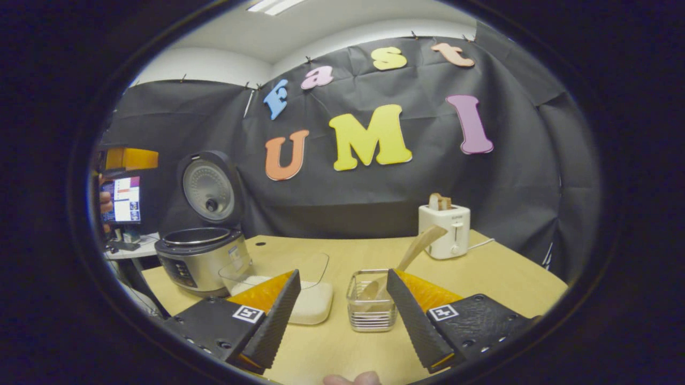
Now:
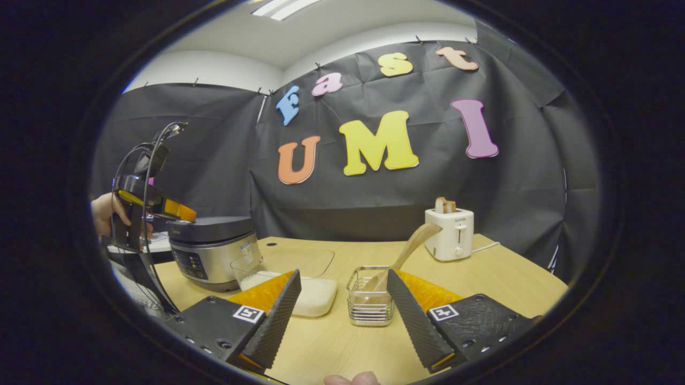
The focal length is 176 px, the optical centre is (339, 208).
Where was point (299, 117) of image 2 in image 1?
[287, 111]
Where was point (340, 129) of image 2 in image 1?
[330, 123]
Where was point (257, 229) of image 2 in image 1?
[245, 228]
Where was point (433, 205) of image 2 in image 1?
[427, 201]
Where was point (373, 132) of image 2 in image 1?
[365, 126]
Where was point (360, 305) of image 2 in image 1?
[362, 313]
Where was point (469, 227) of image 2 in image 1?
[465, 225]
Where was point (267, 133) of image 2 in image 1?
[254, 128]
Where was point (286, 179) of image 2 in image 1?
[273, 176]
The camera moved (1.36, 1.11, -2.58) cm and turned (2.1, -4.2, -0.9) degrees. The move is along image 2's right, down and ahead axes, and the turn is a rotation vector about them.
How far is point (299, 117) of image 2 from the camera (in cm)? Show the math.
In image 1: (287, 111)
Lens distortion: too large to triangulate
Estimated depth ≈ 101.7 cm
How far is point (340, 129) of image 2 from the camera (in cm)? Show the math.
In image 1: (330, 123)
Lens distortion: too large to triangulate
Estimated depth ≈ 81.8 cm
